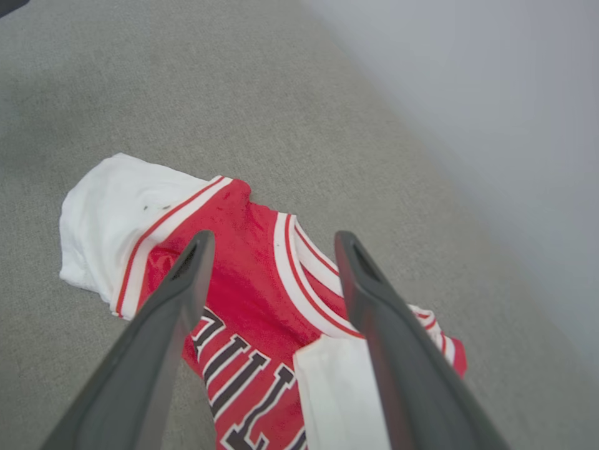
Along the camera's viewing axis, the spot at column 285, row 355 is 21.1 centimetres out.
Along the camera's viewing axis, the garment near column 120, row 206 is 23.2 centimetres out.
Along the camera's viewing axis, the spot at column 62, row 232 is 21.8 centimetres out.
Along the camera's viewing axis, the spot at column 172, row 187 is 25.2 centimetres out.
